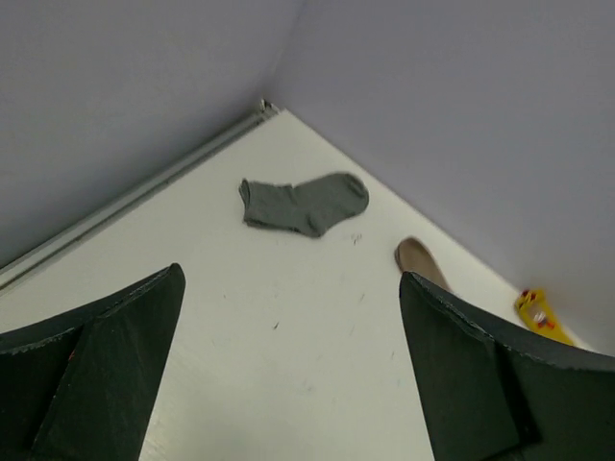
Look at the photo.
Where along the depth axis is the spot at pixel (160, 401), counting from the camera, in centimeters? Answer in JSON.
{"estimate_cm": 34.6}
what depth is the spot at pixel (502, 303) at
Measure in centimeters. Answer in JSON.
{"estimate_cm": 66.6}
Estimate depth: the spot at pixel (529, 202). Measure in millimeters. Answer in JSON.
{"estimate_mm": 614}
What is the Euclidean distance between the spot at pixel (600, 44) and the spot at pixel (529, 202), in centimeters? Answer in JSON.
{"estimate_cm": 23.7}
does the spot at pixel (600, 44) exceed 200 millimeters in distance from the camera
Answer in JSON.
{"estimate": true}
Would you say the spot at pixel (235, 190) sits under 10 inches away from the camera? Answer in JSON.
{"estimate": false}
